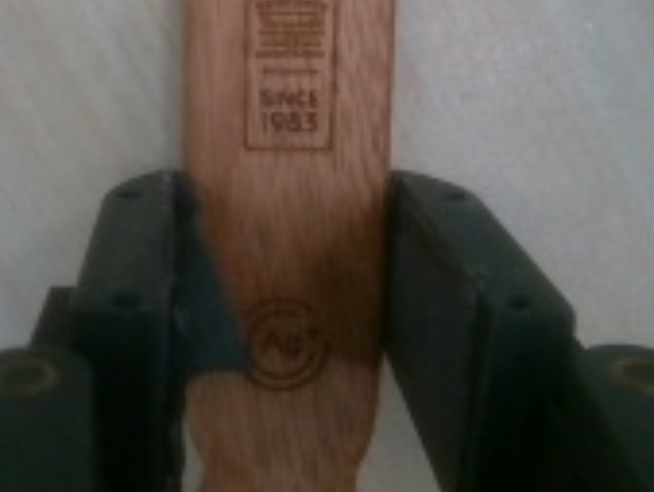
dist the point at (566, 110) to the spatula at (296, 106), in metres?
0.048 m or so.
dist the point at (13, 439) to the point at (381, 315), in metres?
0.048 m or so.
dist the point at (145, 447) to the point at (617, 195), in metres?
0.082 m or so.
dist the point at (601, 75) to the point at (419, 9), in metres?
0.027 m or so.
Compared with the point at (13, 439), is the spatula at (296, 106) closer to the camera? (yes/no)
no
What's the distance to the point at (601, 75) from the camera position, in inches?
Depth: 4.8 in.
